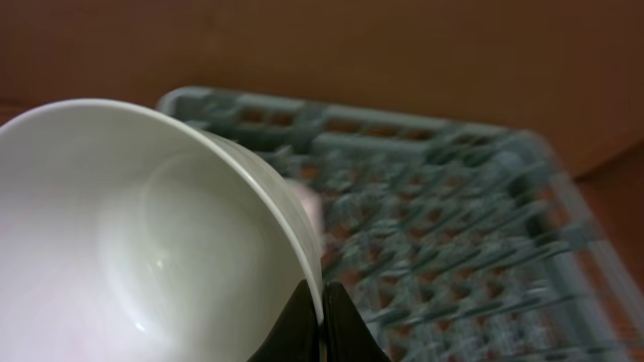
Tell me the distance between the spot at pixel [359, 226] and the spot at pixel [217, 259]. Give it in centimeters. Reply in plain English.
The direct distance between the spot at pixel [359, 226] and the spot at pixel [217, 259] works out to 27 centimetres.

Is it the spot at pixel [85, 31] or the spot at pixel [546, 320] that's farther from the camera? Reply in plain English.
Seen from the camera, of the spot at pixel [85, 31] and the spot at pixel [546, 320] the further one is the spot at pixel [546, 320].

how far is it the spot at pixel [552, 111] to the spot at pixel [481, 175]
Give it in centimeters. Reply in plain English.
The real-world distance between the spot at pixel [552, 111] and the spot at pixel [481, 175] is approximately 13 centimetres.

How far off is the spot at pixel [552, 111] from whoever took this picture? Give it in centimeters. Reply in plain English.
The camera is separated from the spot at pixel [552, 111] by 45 centimetres.

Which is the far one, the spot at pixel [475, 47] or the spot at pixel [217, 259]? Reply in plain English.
Of the spot at pixel [475, 47] and the spot at pixel [217, 259], the camera is farther from the spot at pixel [475, 47].

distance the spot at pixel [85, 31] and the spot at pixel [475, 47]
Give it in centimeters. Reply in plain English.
The 3D distance between the spot at pixel [85, 31] and the spot at pixel [475, 47] comes to 39 centimetres.

